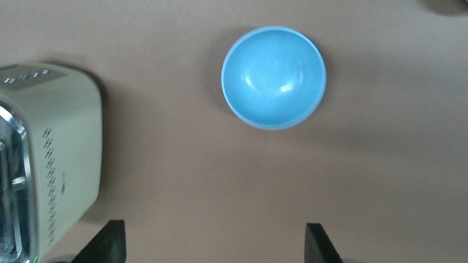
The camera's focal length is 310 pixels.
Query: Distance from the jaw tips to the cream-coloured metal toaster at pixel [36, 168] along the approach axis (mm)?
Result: 176
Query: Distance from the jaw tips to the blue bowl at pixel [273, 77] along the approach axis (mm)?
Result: 286
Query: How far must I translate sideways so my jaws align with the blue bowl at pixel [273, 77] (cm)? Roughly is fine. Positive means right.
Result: 6
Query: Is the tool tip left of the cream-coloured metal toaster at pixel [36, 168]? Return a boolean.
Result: False
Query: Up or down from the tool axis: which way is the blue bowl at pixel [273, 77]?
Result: up
